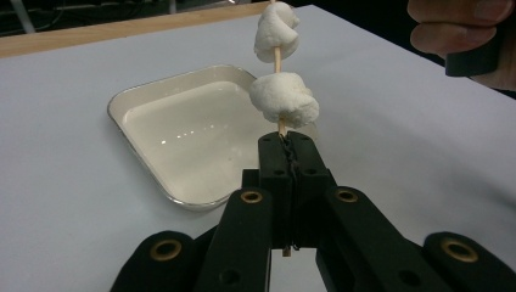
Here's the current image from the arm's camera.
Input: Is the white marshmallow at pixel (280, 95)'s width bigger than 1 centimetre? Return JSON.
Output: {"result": true}
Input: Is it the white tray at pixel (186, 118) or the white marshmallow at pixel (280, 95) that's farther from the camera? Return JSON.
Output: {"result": "white tray"}
